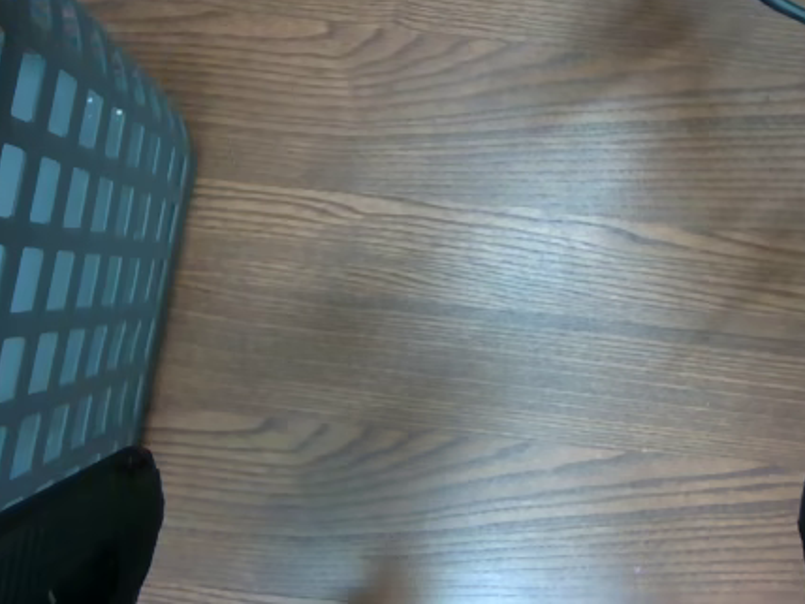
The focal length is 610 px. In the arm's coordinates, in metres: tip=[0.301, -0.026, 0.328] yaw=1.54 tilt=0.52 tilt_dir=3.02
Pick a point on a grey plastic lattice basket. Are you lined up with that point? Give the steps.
Grey plastic lattice basket: pixel (31, 153)
Spot straight below the gripper: (442, 345)
Error right in the image ≈ -0.160 m
Error up in the image ≈ 0.083 m
Image right, in the arm's axes = (cos(yaw), sin(yaw)) = (cos(1.54), sin(1.54)) = (0.031, 1.000)
Image up, in the arm's axes = (-sin(yaw), cos(yaw)) = (-1.000, 0.031)
Move = error right × image right + error up × image up = -0.160 × (0.031, 1.000) + 0.083 × (-1.000, 0.031) = (-0.088, -0.157) m
Goal = tip + move = (0.301, -0.026) + (-0.088, -0.157) = (0.213, -0.183) m
Distance to move = √((-0.088)² + (-0.157)²) = 0.180 m
Lined up (within 0.02 m)? 0.180 ≥ 0.02, so no
